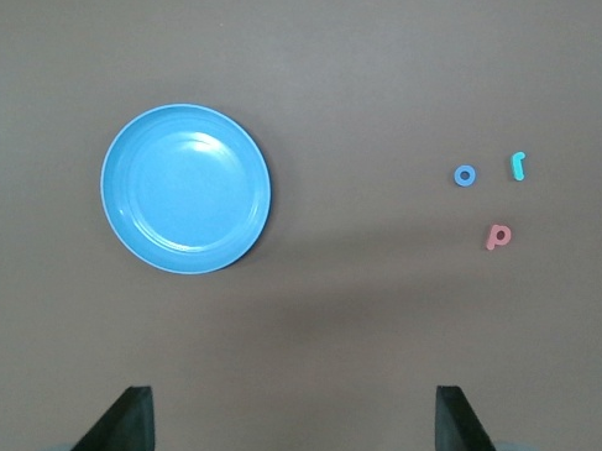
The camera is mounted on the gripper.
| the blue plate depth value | 57.8 centimetres |
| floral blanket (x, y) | Floral blanket not found |
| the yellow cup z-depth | Not in this picture |
